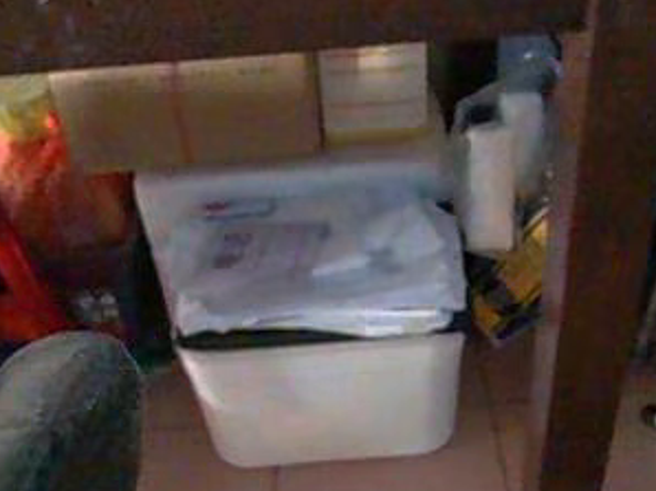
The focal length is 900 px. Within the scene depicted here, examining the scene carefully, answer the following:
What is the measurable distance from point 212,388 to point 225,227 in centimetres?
18.6

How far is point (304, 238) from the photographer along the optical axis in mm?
1000

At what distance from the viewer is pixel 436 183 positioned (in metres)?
1.072

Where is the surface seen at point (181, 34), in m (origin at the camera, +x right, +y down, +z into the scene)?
(-0.087, -0.125, 0.548)

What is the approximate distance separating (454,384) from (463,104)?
1.084ft

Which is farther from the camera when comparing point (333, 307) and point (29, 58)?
point (333, 307)

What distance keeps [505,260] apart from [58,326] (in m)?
0.543

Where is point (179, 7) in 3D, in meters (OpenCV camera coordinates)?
(-0.086, -0.138, 0.539)

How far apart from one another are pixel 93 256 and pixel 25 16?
64.5cm

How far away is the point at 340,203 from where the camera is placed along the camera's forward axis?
3.429 ft

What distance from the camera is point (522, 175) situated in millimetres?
1029

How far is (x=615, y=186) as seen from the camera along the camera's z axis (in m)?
0.604

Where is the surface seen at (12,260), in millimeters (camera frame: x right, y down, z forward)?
(-350, 19, 1003)

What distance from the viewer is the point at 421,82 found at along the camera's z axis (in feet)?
3.580

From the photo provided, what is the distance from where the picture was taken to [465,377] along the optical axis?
116.7 centimetres

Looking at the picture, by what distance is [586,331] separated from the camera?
685 millimetres

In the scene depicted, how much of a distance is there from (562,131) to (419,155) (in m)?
0.464

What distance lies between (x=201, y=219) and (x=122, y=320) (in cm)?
24.1

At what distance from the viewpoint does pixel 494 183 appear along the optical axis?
1.013 m
